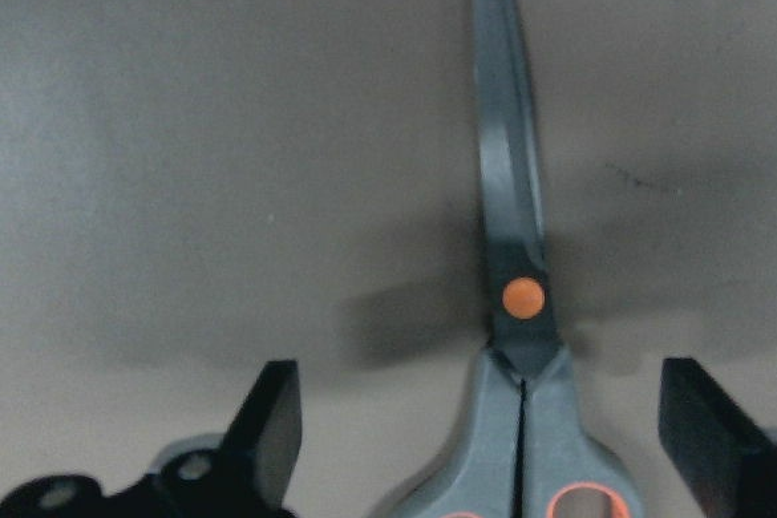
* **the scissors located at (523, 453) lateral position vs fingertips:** 12 mm to the right
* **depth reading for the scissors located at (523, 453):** 166 mm
